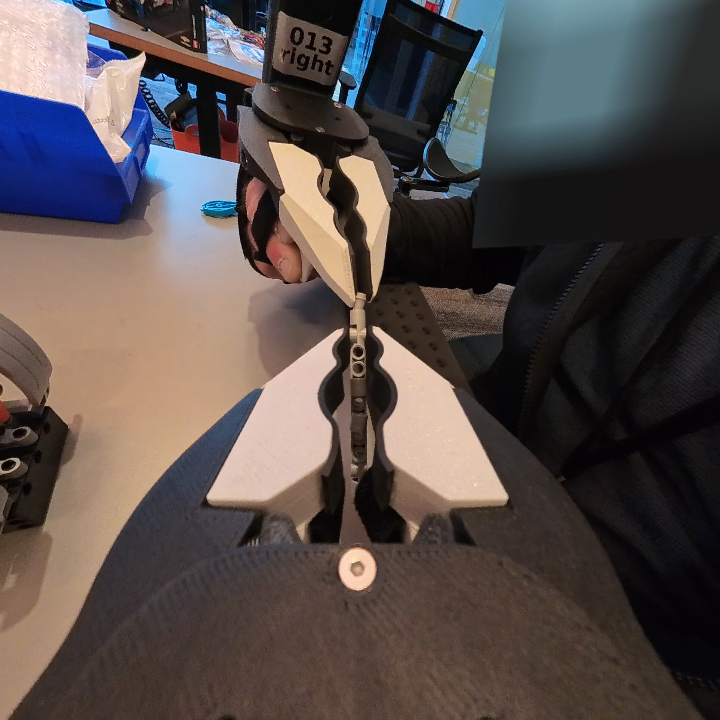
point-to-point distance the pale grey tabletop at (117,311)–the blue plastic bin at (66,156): 143 mm.
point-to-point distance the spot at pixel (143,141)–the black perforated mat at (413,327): 389 mm.
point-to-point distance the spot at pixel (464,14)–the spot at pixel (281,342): 4324 mm.
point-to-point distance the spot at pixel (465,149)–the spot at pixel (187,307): 4379 mm.
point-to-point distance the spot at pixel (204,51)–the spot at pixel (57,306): 1493 mm.
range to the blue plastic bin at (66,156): 256 mm.
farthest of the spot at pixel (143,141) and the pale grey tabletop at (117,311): The spot at pixel (143,141).
